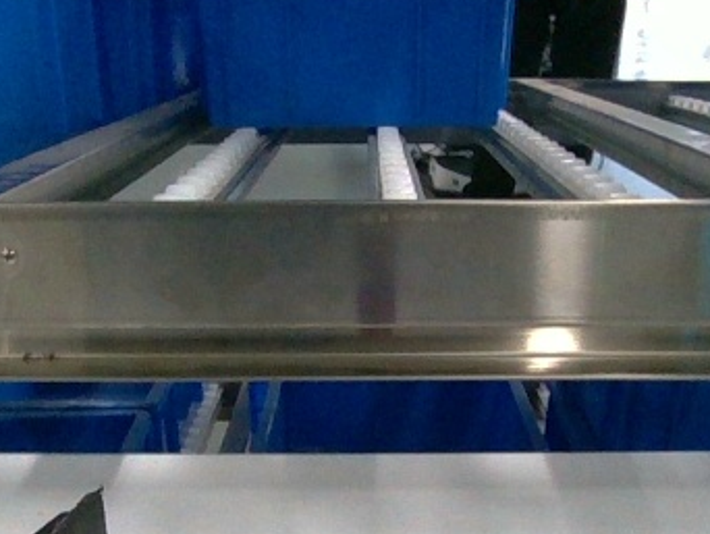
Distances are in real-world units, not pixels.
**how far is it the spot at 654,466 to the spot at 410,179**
272 millimetres

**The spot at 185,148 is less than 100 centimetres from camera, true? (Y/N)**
Y

